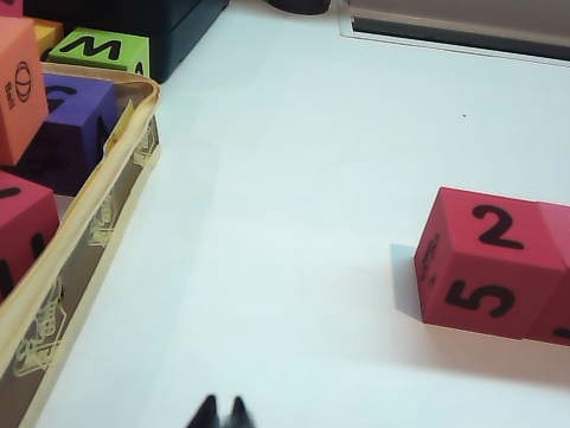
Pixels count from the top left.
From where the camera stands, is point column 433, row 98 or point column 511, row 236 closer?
Point column 511, row 236.

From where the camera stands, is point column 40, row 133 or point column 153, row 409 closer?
Point column 153, row 409.

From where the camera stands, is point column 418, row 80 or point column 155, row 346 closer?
Point column 155, row 346.

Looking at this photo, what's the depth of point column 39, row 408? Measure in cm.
21.4 centimeters.

